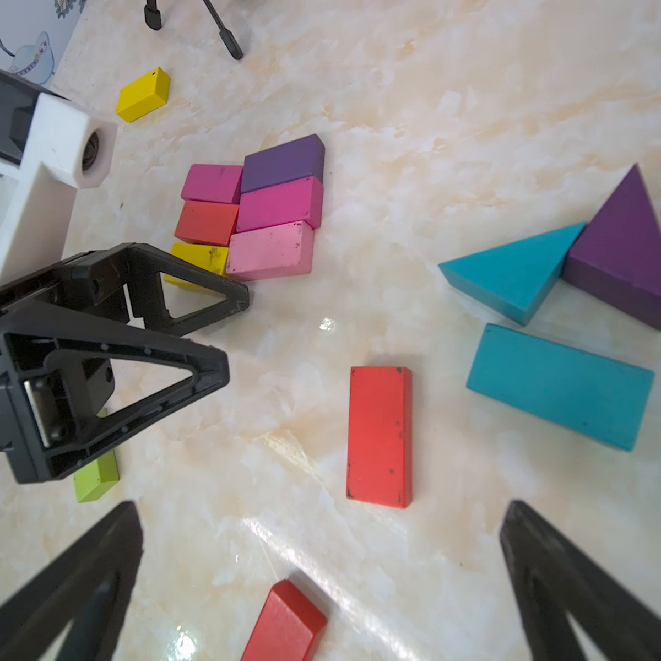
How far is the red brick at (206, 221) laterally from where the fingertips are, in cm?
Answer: 8.8 centimetres left.
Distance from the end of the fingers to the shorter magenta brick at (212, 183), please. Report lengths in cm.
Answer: Approximately 25.6 centimetres.
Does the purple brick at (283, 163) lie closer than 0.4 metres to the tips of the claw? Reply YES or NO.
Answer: YES.
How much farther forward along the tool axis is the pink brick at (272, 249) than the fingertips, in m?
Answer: Approximately 0.172 metres.
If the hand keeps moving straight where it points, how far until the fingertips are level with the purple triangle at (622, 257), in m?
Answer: Approximately 0.072 metres.
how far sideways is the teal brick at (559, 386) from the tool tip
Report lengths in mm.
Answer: 96 millimetres right.
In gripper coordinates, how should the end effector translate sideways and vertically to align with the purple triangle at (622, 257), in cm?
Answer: 11.3 centimetres right and 4.5 centimetres up.
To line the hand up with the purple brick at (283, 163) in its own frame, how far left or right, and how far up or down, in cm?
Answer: 2.7 centimetres left and 6.2 centimetres up.
